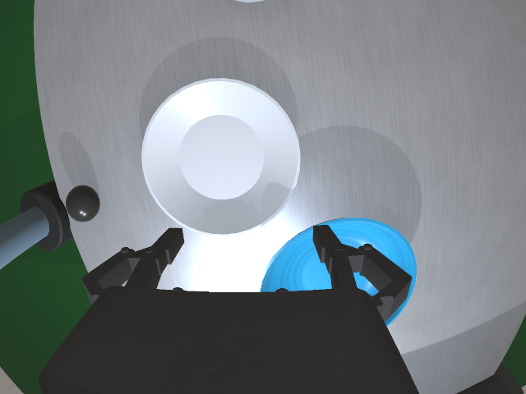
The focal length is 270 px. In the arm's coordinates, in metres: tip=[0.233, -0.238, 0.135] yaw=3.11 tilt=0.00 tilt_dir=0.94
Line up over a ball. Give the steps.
Ball: pixel (82, 203)
Spot straight below the gripper: (254, 186)
Offset right in the image ≈ -0.185 m
Offset up in the image ≈ -0.004 m
Image right, in the arm's axes = (cos(yaw), sin(yaw)) = (cos(3.11), sin(3.11)) = (-1.000, 0.032)
Image up, in the arm's axes = (-sin(yaw), cos(yaw)) = (-0.032, -1.000)
Move = offset right * image right + offset up * image up = -0.185 * (-1.000, 0.032) + (-0.004) * (-0.032, -1.000) = (0.185, -0.002) m
New position = tip + move = (0.233, -0.238) + (0.185, -0.002) = (0.418, -0.240) m
Length of the move = sqrt(0.185^2 + (-0.002)^2) = 0.185 m
Lined up before moving (within 0.02 m)? 0.185 >= 0.02, so no
